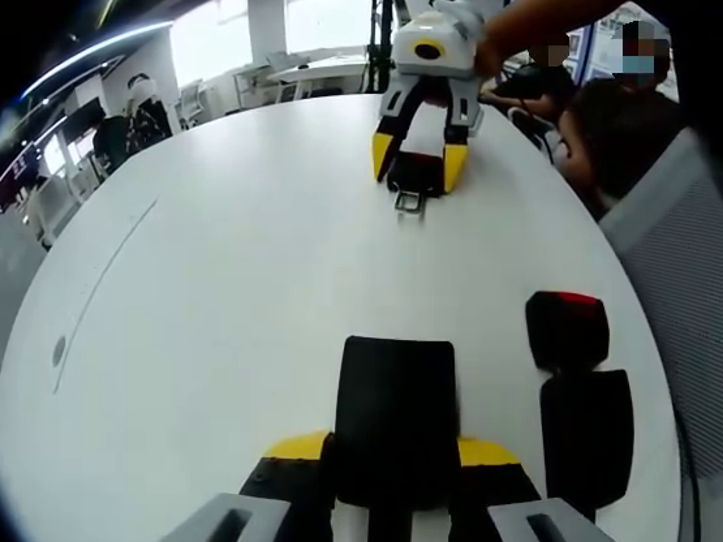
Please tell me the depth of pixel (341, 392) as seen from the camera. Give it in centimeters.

Maybe 10.2 cm.

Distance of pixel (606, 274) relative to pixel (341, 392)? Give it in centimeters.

Best guess: 24.1 cm.

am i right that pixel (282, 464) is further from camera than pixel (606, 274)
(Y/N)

N

